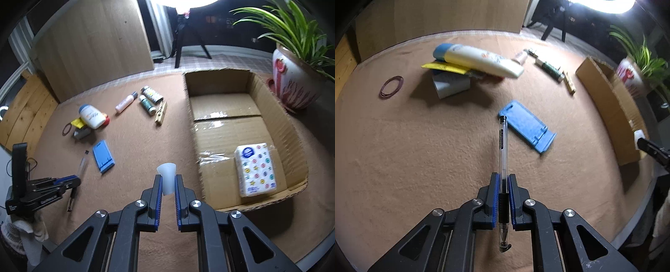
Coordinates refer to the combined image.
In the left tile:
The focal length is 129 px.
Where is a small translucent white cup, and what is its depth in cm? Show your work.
Pixel: (167, 170)
Edges: (165, 163), (173, 193)
Span in the image = √((173 - 165)² + (193 - 163)²) = 31 px
Actual span ≈ 3.2 cm
Depth = focal length × actual span / span in the image = 129 × 3.2 / 31 = 13.3 cm
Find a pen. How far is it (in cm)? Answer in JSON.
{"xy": [82, 166], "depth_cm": 25.1}
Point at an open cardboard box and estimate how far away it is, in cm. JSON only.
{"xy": [219, 88], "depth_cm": 25.5}
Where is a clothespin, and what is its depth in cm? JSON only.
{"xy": [161, 113], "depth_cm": 25.9}
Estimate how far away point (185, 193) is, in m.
0.093
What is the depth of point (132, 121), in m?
0.282
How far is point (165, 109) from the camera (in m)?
0.273
